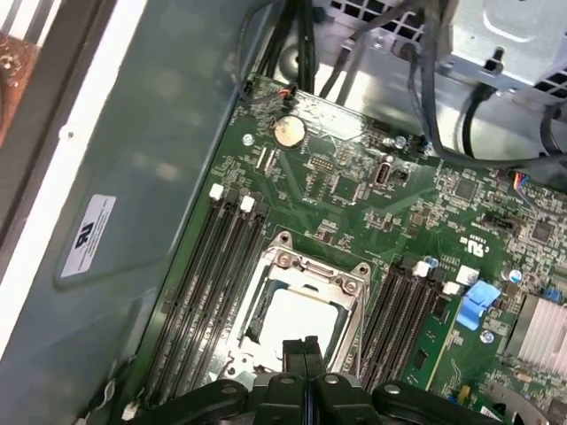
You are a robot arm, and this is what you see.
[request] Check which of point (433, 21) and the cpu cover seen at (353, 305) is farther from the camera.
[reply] The cpu cover seen at (353, 305).
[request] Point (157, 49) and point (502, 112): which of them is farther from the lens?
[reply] Point (502, 112).
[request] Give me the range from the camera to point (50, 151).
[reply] About 82 millimeters.
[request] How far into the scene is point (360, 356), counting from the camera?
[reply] About 226 millimeters.
